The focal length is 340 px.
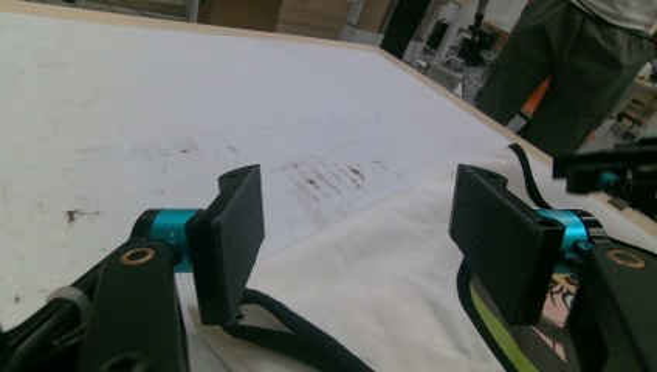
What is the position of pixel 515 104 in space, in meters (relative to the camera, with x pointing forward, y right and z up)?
(0.986, 0.549, 0.240)

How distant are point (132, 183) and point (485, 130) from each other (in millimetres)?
438

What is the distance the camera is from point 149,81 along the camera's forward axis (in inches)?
10.63

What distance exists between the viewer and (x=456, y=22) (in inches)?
124.50

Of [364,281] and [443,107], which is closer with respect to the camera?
[364,281]

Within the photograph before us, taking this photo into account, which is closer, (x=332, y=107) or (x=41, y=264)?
(x=41, y=264)

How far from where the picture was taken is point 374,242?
0.700 ft

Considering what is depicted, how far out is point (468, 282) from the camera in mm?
211

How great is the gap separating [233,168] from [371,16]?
10.186 ft

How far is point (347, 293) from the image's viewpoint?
176mm

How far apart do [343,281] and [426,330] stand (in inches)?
1.97

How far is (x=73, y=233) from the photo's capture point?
0.15 m

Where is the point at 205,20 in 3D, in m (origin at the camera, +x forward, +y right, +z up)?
(2.100, -0.775, 1.036)

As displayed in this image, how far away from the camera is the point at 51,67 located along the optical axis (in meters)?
0.24

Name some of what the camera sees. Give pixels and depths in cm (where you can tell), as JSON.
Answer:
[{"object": "person", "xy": [557, 62]}, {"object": "white cloth", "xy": [388, 262], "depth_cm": 20.3}]

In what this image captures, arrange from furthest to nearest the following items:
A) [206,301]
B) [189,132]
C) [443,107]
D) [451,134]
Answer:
[443,107] → [451,134] → [189,132] → [206,301]

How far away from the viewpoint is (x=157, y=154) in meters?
0.21

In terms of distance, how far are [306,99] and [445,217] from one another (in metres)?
0.18
